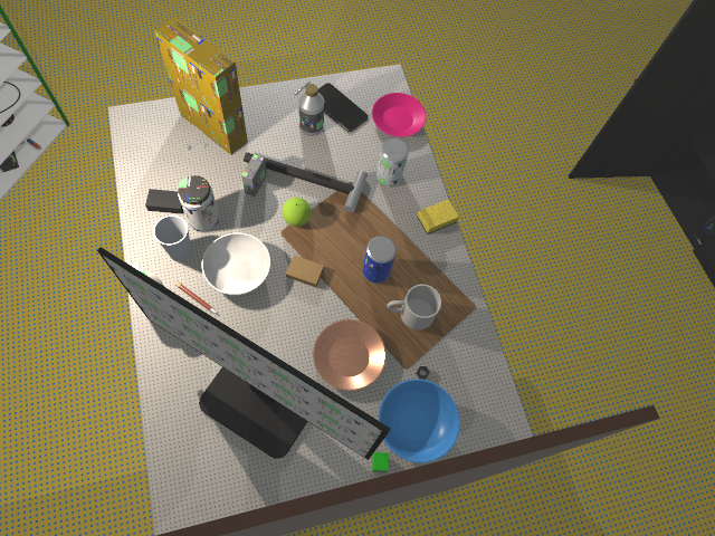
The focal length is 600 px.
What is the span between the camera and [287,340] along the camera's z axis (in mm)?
1350

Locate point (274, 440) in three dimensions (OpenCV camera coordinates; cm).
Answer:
(-17.3, 35.8, 125.0)

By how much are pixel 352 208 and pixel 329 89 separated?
0.382 metres

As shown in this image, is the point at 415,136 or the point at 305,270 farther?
the point at 415,136

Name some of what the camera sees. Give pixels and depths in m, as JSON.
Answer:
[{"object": "sponge", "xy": [438, 217], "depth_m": 1.474}, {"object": "box", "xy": [254, 175], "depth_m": 1.425}, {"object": "can", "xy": [392, 162], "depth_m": 1.431}, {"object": "plate", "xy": [349, 355], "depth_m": 1.341}]

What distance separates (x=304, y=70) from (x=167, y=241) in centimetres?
168.7

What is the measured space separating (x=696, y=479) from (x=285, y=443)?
1711 mm

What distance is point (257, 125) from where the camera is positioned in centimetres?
158.2

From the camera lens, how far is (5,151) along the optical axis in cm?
237.1

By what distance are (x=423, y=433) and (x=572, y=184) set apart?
5.776ft

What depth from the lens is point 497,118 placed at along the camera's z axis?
278.9 centimetres

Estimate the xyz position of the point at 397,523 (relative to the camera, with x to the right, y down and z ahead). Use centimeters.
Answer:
(13.5, 86.9, 205.0)

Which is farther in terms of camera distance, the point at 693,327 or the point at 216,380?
the point at 693,327

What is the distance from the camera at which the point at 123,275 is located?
961mm

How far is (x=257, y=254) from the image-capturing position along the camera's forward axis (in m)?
1.413

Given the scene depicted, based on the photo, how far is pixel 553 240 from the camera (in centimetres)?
254.5

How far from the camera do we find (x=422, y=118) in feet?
5.268

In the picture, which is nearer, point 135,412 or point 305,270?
point 305,270
